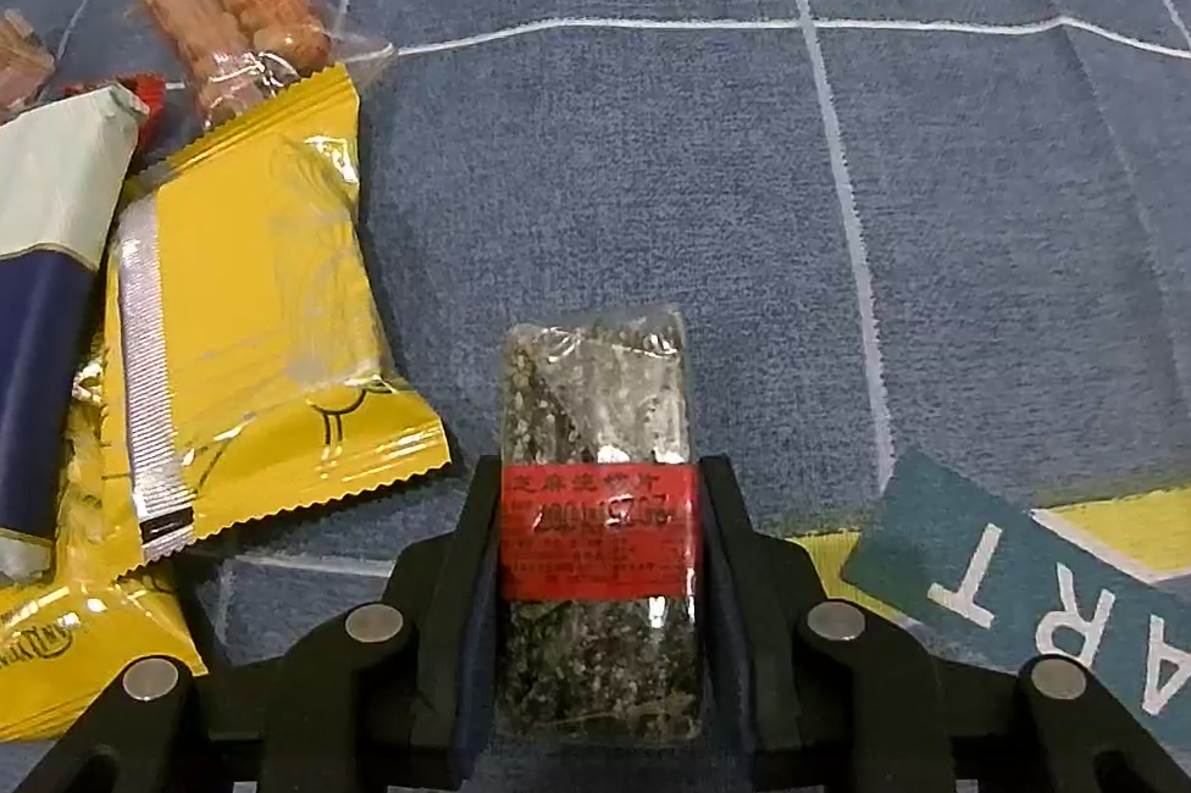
Input: How far does the red label at (582, 530) extend at its longest in meters? Reply in plain English.
Output: Best guess, 0.026 meters.
Input: Which is at less depth: the blue checked cloth or the red label at (582, 530)? Reply in plain English.
Output: That would be the red label.
Input: How far off is the red label at (582, 530) from the blue checked cloth at (942, 40) in meters? Reply in plain English.
Output: Close to 0.148 meters.
